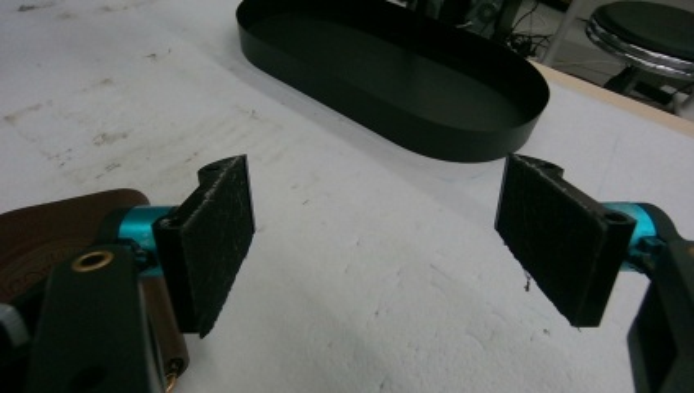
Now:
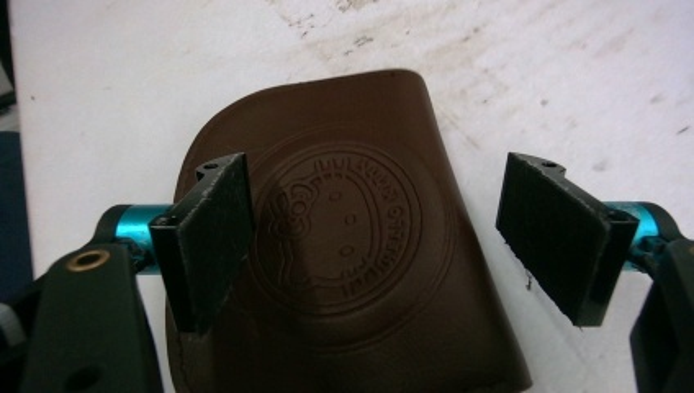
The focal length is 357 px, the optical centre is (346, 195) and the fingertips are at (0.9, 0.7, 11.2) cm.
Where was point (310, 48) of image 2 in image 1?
[66, 175]
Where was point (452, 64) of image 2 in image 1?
[177, 178]
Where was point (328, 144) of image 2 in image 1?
[64, 241]
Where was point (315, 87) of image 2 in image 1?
[64, 204]
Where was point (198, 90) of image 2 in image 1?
out of view
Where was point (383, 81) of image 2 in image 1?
[109, 197]
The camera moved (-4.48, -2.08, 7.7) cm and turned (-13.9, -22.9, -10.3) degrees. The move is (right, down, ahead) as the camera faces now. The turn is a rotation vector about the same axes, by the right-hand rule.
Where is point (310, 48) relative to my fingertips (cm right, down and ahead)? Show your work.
Same point in image 1: (66, 175)
Lens distortion: small
Corrected for the turn = (66, 175) rotated by (13.9, 22.9, 10.3) degrees = (254, 65)
Shift in x = 254 - 310 = -56 px
Pixels from centre = 254 - 346 = -92 px
Depth = (focal length * move right - pixels from centre * move ahead) / shift = (357 * (-4.48) - (-92) * 7.7) / (-56) = (-1599.36 - (-708.4)) / (-56) = -890.96 / (-56) = 15.9 cm
Right of the camera = (x - centre x) * depth / focal length = (310 - 346) * 15.9 / 357 = -1.6 cm
Down from the camera = (y - centre y) * depth / focal length = (48 - 195) * 15.9 / 357 = -6.5 cm
Offset = (right, down, depth) - fingertips = (-1.6, -6.5, 15.9) - (0.9, 0.7, 11.2) = (-2.5, -7.2, 4.7) cm
Between the fingers? no
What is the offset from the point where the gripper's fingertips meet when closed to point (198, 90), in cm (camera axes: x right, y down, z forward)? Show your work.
Same point in image 1: out of view, so can't triangulate
Depth ~ 16.6 cm
Right of the camera = (x - centre x) * depth / focal length = (198 - 346) * 16.6 / 357 = -6.9 cm
Down from the camera = (y - centre y) * depth / focal length = (90 - 195) * 16.6 / 357 = -4.9 cm
Offset = (right, down, depth) - fingertips = (-6.9, -4.9, 16.6) - (0.9, 0.7, 11.2) = (-7.8, -5.6, 5.4) cm
Between the fingers? no
